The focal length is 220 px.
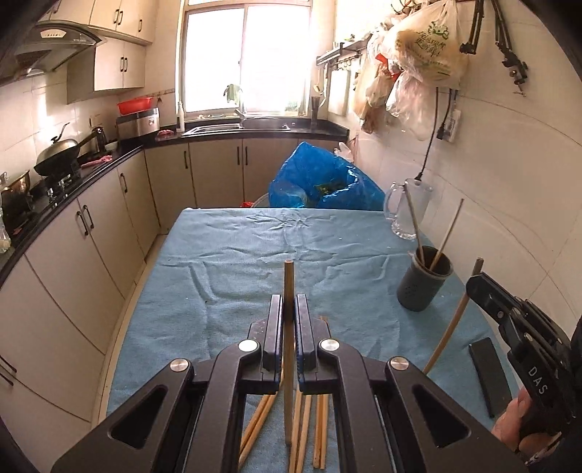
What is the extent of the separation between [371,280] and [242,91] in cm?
174.8

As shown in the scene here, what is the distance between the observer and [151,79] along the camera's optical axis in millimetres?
1286

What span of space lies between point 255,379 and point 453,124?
0.791 meters

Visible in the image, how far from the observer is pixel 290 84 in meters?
1.616

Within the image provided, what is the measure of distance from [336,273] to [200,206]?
141.3 cm

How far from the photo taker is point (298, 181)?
832 mm

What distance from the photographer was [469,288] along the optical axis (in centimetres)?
12.4

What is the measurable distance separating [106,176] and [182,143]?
58.2cm

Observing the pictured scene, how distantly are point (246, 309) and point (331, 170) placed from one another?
69.4 centimetres

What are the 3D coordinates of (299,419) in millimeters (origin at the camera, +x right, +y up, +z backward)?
(13, -214, -211)

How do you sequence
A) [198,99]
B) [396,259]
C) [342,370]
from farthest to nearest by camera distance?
[198,99] > [396,259] > [342,370]

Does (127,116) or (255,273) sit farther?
(127,116)

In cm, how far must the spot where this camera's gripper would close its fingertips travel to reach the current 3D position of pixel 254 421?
19.9

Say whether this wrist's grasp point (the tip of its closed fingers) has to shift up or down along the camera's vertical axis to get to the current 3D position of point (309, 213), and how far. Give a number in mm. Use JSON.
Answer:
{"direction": "up", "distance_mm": 119}

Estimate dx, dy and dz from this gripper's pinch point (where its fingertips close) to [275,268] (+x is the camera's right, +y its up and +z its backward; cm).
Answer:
(-2.5, -1.3, -30.5)

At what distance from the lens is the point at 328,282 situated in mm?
413

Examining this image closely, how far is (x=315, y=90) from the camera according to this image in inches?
60.40

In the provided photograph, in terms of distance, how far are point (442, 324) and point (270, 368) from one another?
413mm

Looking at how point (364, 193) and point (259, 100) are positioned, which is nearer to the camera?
point (364, 193)

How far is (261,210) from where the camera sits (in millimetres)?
610

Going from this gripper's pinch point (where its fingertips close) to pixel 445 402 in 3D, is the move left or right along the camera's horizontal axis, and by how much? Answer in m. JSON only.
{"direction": "right", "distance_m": 0.048}

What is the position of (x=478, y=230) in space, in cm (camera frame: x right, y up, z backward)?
(53.5, 3.8, -46.0)

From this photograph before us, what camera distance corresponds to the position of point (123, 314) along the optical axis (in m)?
1.013

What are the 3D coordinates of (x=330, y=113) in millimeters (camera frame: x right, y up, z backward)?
(349, 1105, -1645)

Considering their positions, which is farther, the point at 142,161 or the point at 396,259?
the point at 142,161

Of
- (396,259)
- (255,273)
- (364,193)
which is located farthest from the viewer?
(364,193)

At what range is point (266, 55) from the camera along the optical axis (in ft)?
4.672
